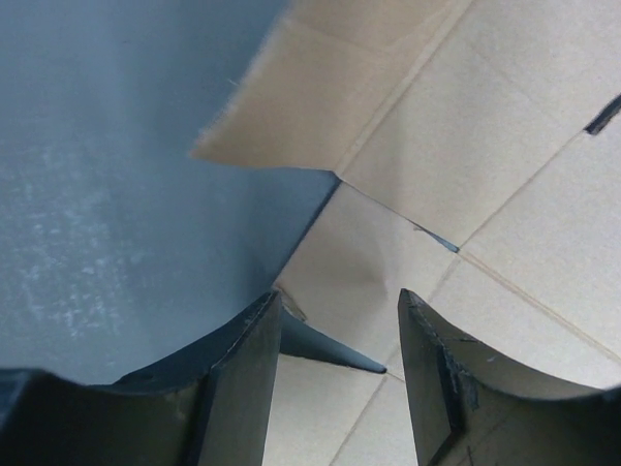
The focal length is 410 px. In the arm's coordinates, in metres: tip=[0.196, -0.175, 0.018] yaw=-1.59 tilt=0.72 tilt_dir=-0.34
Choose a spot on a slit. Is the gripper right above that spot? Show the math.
Slit: pixel (618, 102)
Going straight down, the gripper lands at: (334, 296)
Offset right in the picture ≈ 0.115 m
Offset up in the picture ≈ 0.073 m
Picture right, in the arm's axes = (cos(yaw), sin(yaw)) = (cos(-1.59), sin(-1.59)) = (-0.019, -1.000)
Picture up, in the arm's axes = (-sin(yaw), cos(yaw)) = (1.000, -0.019)
Move = offset right · picture right + offset up · picture up = 0.115 · (-0.019, -1.000) + 0.073 · (1.000, -0.019) = (0.071, -0.116) m
Goal = tip + move = (0.196, -0.175) + (0.071, -0.116) = (0.267, -0.291) m
Length of the move = √(0.071² + (-0.116)²) = 0.136 m
Lined up (within 0.02 m)? 0.136 ≥ 0.02, so no
